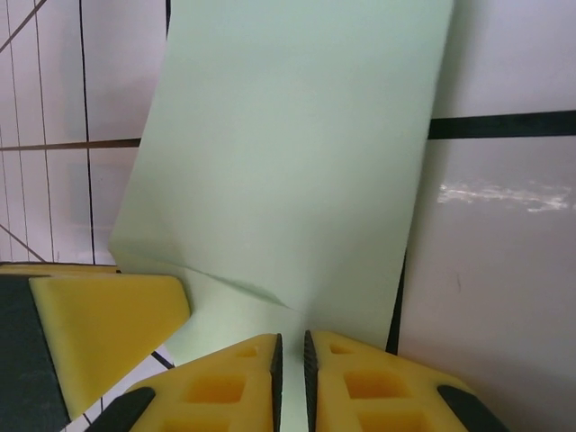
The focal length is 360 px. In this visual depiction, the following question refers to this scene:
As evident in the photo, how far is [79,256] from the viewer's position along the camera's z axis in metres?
0.240

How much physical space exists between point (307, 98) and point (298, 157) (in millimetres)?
15

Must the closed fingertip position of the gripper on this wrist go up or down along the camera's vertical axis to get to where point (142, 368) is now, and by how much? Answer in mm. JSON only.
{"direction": "down", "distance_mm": 43}

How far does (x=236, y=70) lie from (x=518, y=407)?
0.106m

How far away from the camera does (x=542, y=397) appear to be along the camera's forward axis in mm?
62

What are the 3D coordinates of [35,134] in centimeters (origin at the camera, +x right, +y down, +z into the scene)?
(-21.4, -7.2, 29.8)

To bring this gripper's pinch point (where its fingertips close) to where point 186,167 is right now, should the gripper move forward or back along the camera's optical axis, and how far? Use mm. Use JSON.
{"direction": "forward", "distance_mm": 35}

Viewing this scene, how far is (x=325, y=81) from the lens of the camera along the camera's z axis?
0.281 feet

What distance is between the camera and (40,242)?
1.052ft

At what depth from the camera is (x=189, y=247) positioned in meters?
0.131

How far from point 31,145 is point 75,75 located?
0.137 meters

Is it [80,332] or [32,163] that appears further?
[32,163]

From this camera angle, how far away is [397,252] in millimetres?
78

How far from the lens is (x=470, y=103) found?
0.065 metres

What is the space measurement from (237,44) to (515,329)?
10.1 cm

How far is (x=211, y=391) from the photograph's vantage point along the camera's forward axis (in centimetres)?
7.1

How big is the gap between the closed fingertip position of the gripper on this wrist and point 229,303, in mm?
31

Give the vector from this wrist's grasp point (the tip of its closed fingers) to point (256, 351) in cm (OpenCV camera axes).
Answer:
(-0.9, -0.5, -1.5)

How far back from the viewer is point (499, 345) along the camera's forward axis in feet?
0.216

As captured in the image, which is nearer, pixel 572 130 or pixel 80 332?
pixel 572 130

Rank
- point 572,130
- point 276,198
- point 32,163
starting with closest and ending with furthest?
point 572,130 → point 276,198 → point 32,163

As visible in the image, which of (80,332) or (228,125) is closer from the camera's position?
(80,332)

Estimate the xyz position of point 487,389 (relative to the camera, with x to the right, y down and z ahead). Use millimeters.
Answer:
(39, 33, 68)

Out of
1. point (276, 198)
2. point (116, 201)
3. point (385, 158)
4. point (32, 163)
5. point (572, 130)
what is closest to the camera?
point (572, 130)

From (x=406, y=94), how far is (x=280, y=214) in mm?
44

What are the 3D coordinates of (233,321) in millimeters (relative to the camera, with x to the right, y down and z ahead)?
(-18, 33, 115)

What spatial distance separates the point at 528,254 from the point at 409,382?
0.031 meters
